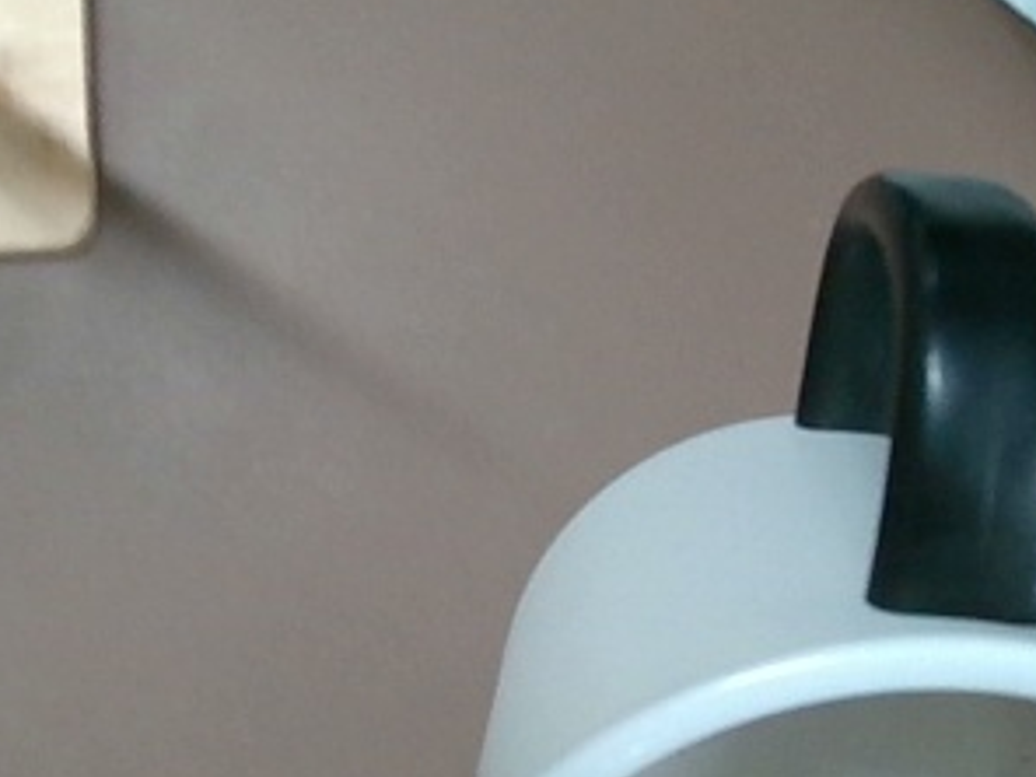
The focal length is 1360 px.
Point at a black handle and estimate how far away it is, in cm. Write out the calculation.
Position in the image: (943, 337)
Endpoints: (920, 610), (957, 181)
Size in the image = √((957 − 920)² + (610 − 181)²) = 431 px
Real size ≈ 3.9 cm
Depth = focal length × real size ÷ size in the image = 1360 × 3.9 ÷ 431 = 12.3 cm
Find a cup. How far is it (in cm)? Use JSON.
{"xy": [845, 736], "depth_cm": 19.6}
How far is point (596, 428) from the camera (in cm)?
49.2
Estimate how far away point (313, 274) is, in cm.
48.6
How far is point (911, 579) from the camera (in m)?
0.115
